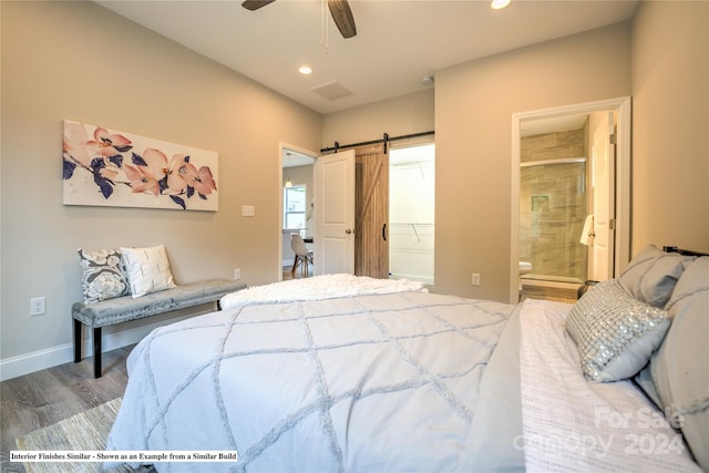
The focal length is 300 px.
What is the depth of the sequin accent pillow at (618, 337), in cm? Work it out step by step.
Endpoints: (640, 301), (587, 379)
True size ~ 27.0 cm
Size in pixels = sqrt((640 - 587)**2 + (379 - 301)**2) = 94 px
Distance = focal length * true size / size in pixels = 300 * 27.0 / 94 = 86.2 cm
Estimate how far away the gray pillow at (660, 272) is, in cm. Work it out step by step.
Endpoints: (673, 252), (644, 302)
True size ~ 21.2 cm
Size in pixels = sqrt((673 - 644)**2 + (302 - 252)**2) = 58 px
Distance = focal length * true size / size in pixels = 300 * 21.2 / 58 = 109.7 cm
